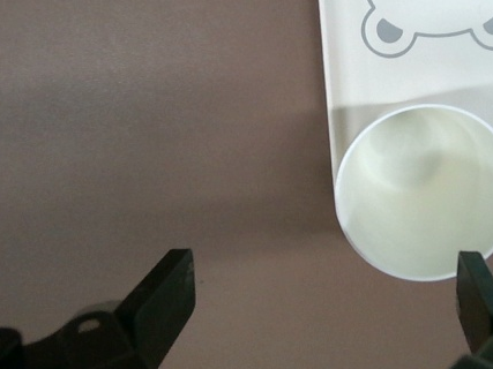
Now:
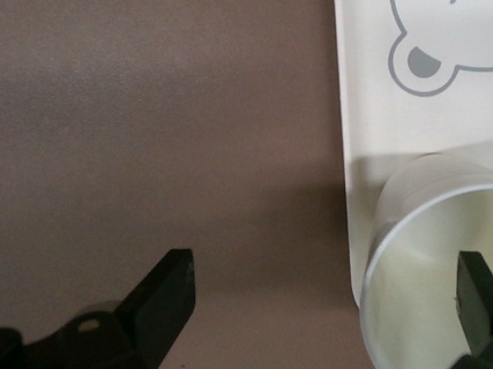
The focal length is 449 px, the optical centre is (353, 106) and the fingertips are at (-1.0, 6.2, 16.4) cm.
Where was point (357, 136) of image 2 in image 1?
[337, 90]
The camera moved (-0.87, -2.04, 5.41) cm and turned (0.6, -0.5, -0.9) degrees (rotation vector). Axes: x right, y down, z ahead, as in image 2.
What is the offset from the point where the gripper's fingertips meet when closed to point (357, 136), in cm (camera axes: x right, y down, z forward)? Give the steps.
Same point in image 1: (337, 90)
Lens distortion: small
With the camera's turn undone = (337, 90) rotated by (-0.6, 0.5, 0.9) degrees = (341, 94)
Disparity in y = 94 - 136 = -42 px
Pixels from centre = 94 - 106 = -12 px
Depth = (focal length * move down - pixels from centre * move ahead) / disparity = (449 * (-2.04) - (-12) * 5.41) / (-42) = (-915.96 - (-64.92)) / (-42) = -851.04 / (-42) = 20.3 cm
Right of the camera = (x - centre x) * depth / focal length = (357 - 353) * 20.3 / 449 = 0.2 cm
Down from the camera = (y - centre y) * depth / focal length = (136 - 106) * 20.3 / 449 = 1.4 cm
Offset = (right, down, depth) - fingertips = (0.2, 1.4, 20.3) - (-1.0, 6.2, 16.4) = (1.2, -4.8, 3.9) cm
Would the fingertips close on that exact spot? no
